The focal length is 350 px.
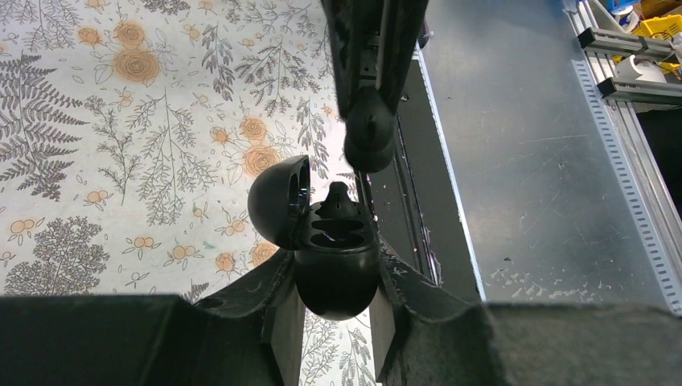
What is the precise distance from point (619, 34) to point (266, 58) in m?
0.705

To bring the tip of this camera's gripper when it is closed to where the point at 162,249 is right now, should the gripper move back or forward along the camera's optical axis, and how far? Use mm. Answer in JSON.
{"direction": "forward", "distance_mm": 181}

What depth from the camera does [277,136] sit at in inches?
15.92

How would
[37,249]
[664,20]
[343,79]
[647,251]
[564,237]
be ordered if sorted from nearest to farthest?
[343,79] → [37,249] → [564,237] → [647,251] → [664,20]

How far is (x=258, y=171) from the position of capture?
1.260 ft

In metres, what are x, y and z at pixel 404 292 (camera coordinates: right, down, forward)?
(0.015, 0.023, 0.082)

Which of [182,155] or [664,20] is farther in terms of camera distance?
[664,20]

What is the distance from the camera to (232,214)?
361 millimetres

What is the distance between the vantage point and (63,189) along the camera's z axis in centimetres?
31.8

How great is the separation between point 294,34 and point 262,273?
0.434 meters

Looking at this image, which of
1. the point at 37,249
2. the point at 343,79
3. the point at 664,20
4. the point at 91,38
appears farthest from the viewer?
the point at 664,20

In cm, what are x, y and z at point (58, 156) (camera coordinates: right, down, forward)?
(-27.0, -3.8, 32.5)

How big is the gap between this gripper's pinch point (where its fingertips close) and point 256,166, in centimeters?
25.9

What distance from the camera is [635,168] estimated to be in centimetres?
60.9

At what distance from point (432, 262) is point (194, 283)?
264 millimetres

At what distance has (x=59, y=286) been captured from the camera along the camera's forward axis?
296 mm

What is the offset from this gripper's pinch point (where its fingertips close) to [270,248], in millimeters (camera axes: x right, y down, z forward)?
(-73, 35, 214)

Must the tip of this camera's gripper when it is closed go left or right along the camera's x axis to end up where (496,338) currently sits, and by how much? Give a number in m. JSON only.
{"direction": "right", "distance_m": 0.017}

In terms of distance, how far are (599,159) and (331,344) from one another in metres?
0.547

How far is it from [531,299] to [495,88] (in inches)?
12.68

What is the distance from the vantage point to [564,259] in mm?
487

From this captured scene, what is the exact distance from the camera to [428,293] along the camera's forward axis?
81 mm

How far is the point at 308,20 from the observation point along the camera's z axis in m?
0.472

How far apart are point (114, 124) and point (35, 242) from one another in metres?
0.130

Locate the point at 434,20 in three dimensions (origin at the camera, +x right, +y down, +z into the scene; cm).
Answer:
(14.7, -28.2, 55.1)

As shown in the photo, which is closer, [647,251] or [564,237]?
[564,237]
